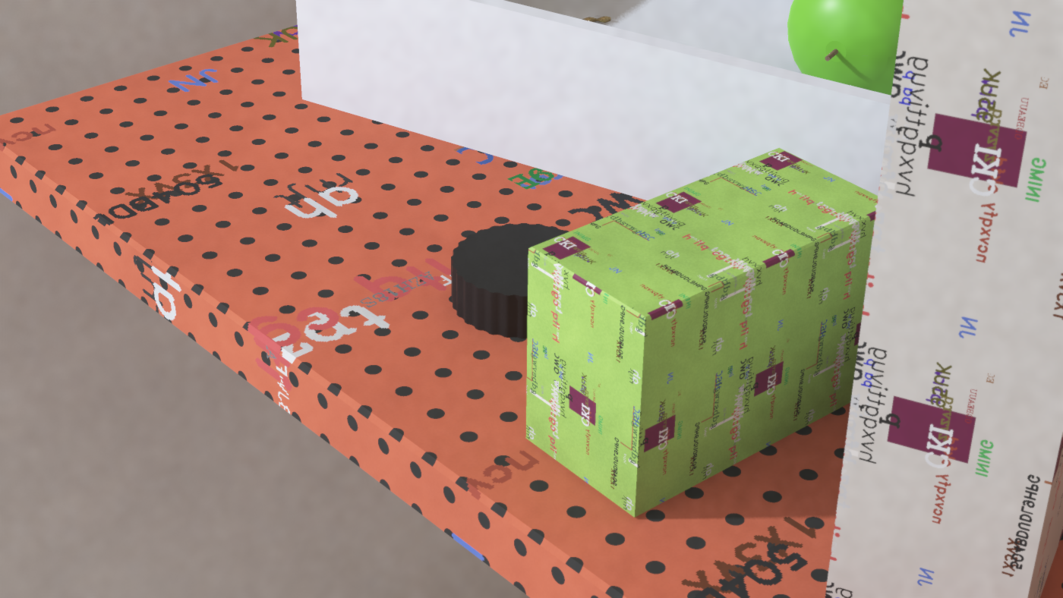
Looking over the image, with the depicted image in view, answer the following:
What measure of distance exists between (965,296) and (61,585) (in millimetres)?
827

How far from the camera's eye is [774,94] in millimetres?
727

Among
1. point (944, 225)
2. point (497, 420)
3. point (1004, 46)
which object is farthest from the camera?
point (497, 420)

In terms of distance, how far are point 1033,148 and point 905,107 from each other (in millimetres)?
34

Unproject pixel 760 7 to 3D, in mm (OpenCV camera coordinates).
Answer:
(128, -163, 976)

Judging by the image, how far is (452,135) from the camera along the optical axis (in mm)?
831

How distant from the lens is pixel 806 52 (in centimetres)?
84.5

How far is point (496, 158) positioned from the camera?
820mm

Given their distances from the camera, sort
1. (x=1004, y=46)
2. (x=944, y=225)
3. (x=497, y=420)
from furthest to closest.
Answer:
(x=497, y=420) → (x=944, y=225) → (x=1004, y=46)

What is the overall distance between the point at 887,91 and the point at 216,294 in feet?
1.124

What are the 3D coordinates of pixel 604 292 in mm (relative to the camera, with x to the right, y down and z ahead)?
(23, -2, 564)

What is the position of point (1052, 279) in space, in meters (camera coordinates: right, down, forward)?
(0.136, -0.005, 0.455)

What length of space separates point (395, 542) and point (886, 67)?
2.209 ft

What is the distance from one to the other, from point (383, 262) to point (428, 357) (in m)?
0.076

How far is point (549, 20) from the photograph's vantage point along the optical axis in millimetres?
771

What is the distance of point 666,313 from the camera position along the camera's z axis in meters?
0.556

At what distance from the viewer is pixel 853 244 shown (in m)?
0.609

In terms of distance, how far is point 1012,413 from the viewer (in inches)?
18.86

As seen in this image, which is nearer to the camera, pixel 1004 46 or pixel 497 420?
pixel 1004 46

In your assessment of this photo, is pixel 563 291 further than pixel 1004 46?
Yes

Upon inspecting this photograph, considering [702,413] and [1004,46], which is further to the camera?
[702,413]

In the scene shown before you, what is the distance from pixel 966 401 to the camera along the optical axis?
48.4 centimetres

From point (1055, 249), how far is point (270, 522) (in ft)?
2.922
